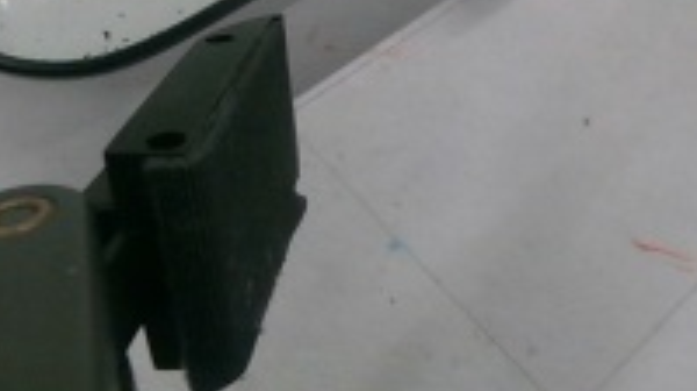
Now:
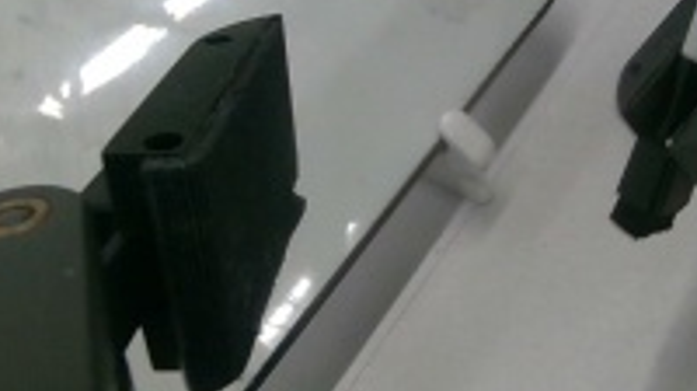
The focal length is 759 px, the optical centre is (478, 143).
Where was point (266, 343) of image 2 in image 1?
out of view
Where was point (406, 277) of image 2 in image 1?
out of view
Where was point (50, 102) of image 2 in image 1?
out of view
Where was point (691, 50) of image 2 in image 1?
out of view
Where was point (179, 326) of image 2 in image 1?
on the gripper
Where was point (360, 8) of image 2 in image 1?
out of view
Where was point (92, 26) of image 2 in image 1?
out of view
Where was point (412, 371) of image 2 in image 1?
out of view
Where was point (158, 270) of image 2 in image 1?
on the gripper
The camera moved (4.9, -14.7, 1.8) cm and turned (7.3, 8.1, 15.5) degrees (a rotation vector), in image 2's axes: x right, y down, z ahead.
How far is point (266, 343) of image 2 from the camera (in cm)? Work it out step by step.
Match in image 1: out of view, so can't triangulate
Depth by eye ≈ 21.4 cm
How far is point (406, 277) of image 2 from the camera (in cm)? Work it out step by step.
Match in image 1: out of view, so can't triangulate
Depth by eye ≈ 26.6 cm
